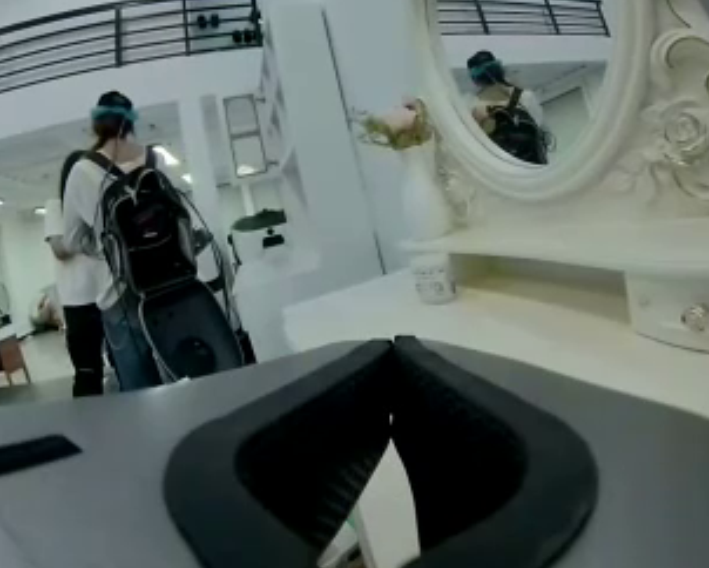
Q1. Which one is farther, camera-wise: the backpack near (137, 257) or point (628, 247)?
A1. the backpack near (137, 257)

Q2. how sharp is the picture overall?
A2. a bit soft and blurry

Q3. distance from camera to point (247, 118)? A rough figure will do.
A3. roughly 2.1 metres

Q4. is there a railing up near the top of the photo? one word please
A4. yes

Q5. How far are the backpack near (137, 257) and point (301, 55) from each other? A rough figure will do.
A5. roughly 1.0 metres

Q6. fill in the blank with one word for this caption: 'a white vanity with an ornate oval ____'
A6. mirror

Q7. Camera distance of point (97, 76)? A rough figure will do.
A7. roughly 2.6 metres

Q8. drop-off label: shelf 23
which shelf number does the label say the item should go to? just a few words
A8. shelf 23

